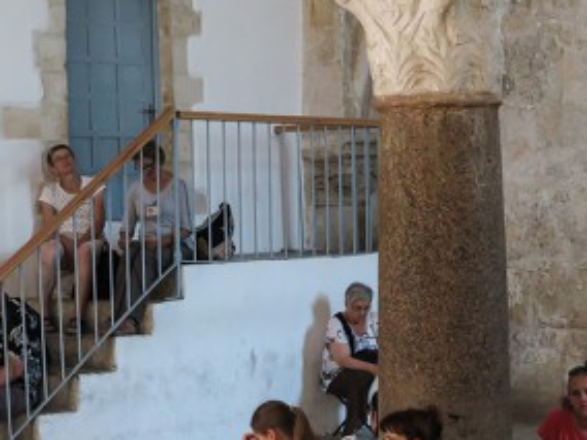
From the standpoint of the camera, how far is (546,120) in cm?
1084

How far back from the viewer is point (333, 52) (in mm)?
11395

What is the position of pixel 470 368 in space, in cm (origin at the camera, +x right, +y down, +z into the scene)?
(64, 54, 599)

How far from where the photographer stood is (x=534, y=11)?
35.6 feet

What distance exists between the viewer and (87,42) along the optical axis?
1041 centimetres

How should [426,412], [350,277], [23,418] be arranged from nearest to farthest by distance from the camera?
[426,412]
[23,418]
[350,277]

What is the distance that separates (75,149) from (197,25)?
1.24 metres

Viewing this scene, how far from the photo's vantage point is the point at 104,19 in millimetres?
10491

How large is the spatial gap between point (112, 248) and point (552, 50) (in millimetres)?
3227

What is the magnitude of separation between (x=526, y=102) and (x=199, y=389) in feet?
10.2

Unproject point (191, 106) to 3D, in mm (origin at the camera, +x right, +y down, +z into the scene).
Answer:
(-654, -729, 10827)

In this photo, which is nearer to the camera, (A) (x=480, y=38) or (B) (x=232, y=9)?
(A) (x=480, y=38)

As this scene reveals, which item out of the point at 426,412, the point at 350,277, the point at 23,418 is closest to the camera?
the point at 426,412

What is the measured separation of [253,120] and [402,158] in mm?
3811

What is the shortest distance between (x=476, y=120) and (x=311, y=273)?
415cm

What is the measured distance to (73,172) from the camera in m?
9.73

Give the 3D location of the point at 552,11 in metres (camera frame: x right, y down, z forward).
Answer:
(1.68, -1.35, 10.77)

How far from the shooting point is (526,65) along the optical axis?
1094 cm

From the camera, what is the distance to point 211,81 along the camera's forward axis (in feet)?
36.0

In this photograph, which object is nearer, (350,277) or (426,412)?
(426,412)

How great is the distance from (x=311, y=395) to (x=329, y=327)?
51 centimetres

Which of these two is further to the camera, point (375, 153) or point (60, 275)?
point (375, 153)

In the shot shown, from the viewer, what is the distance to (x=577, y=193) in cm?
1072
